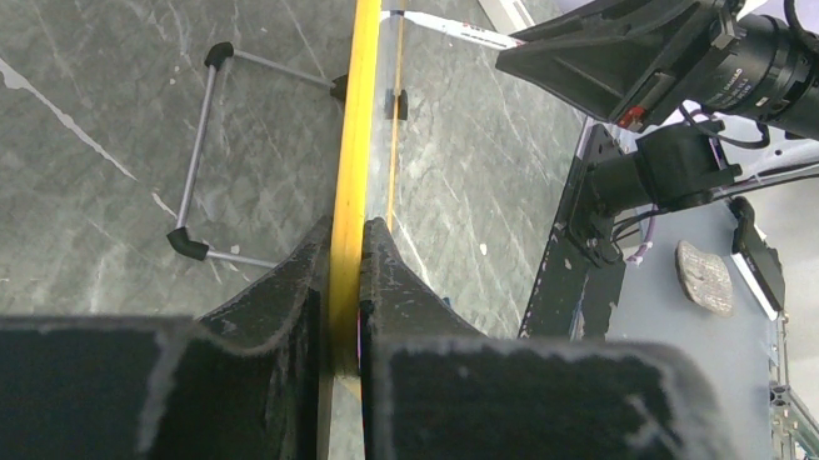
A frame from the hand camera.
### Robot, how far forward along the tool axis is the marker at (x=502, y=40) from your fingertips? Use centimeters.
20.0 centimeters ahead.

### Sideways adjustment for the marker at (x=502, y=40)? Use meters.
I'd say 0.087 meters to the right.

